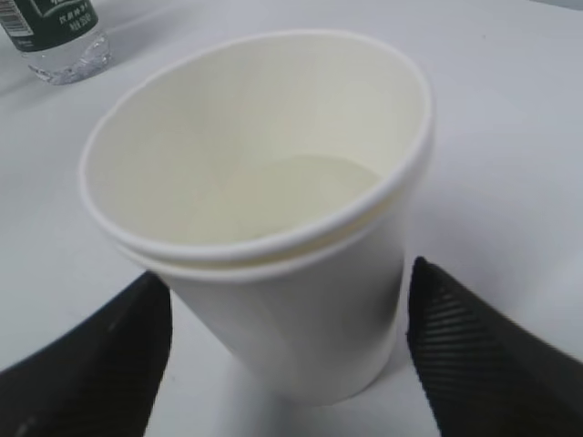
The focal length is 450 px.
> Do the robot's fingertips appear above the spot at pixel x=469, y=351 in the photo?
Yes.
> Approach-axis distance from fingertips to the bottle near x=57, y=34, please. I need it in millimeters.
225
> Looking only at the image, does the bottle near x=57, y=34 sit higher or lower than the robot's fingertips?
Higher.
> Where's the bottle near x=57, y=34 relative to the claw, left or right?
left
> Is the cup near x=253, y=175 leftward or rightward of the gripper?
left
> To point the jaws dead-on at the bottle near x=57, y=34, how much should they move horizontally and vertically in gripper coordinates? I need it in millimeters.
left: 150, then up: 51
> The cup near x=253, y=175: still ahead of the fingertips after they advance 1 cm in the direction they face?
Yes.
